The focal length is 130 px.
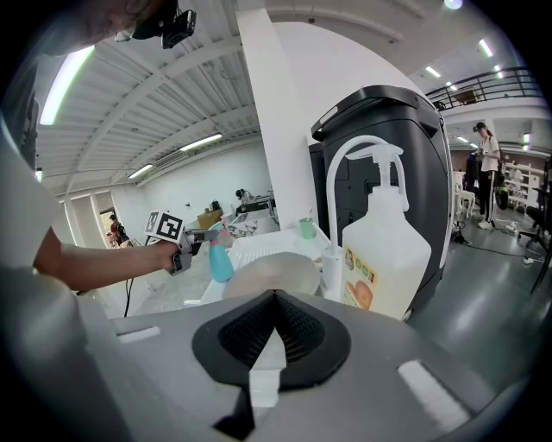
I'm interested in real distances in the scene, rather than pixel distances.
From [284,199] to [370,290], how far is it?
675mm

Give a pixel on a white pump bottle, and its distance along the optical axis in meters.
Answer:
[385,252], 0.097 meters

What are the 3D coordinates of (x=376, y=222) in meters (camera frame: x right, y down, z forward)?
(0.101, -0.002, 0.113)

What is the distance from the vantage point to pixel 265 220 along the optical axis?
1.116m

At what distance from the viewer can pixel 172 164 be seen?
140.07 inches

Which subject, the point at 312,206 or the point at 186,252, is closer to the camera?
the point at 186,252

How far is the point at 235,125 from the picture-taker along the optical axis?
9.640 feet

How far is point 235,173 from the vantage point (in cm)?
407.6

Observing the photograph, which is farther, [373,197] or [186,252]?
[186,252]

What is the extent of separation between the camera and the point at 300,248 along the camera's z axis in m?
0.575

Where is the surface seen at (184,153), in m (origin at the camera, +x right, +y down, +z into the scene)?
(-2.846, -2.209, 3.242)

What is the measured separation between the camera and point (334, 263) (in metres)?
0.288

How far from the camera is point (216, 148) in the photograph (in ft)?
11.851

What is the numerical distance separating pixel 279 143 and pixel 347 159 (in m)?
0.369

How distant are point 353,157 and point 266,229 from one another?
1037 millimetres

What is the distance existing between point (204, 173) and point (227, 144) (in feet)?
4.142

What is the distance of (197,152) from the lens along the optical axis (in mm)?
3676

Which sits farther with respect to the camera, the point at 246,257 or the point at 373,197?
the point at 246,257
